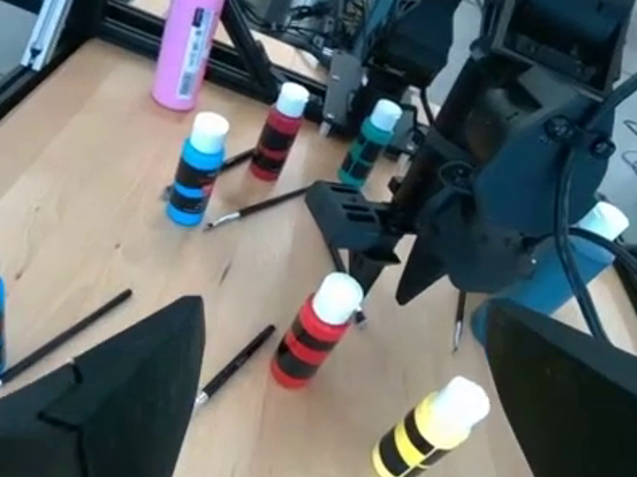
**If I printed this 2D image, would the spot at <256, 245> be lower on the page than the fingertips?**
no

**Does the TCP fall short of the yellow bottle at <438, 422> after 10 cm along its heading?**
yes

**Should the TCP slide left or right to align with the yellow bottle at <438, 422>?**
right

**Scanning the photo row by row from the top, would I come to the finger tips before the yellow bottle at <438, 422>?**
yes

